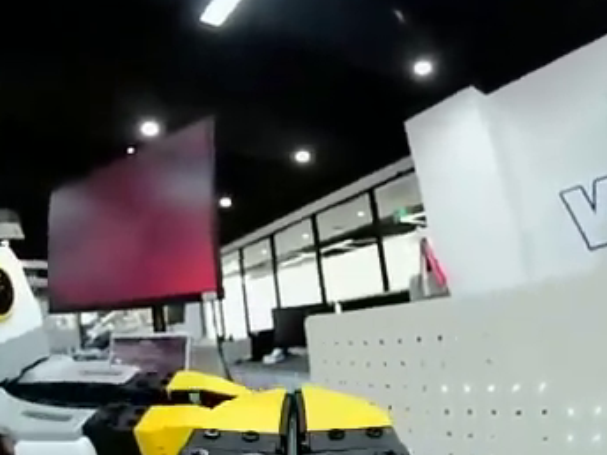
Q1. What's the camera's distance to the spot at column 524, row 274? Tell me briefly.
A1. Somewhere near 7.2 ft.

Q2. How big is the depth gap between the spot at column 22, row 108 and the spot at column 66, row 298? Answer in a sentence.
A2. The gap is 5.7 ft.

Q3. I need to know: is the spot at column 502, row 92 over 20 ft from the camera? Write 1 for yes and 0 for no.
A3. 0

Q4. How far from the camera would you say the spot at column 309, row 166 is? Answer in a sentence.
A4. That's 14.9 ft.

Q5. What's the length of the vector from the spot at column 502, row 92 to the spot at column 66, row 298? Answer in a sentence.
A5. My estimate is 9.9 ft.

Q6. At what distance from the camera does the spot at column 286, row 74 appear? Answer in a sentence.
A6. It's 9.7 ft away.

Q7. what depth is the spot at column 454, row 117 at
Answer in a sentence.
A7. Its depth is about 8.5 ft.

